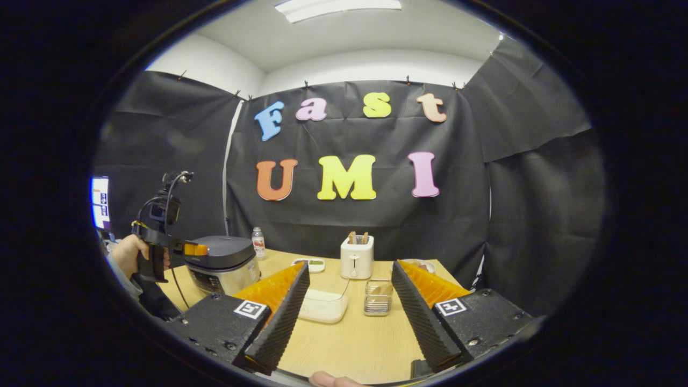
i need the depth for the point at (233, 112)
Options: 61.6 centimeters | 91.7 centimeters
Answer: 91.7 centimeters
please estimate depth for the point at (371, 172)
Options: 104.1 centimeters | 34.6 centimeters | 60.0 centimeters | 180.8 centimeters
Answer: 104.1 centimeters
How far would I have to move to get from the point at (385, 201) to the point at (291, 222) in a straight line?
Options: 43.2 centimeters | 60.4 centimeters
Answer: 60.4 centimeters
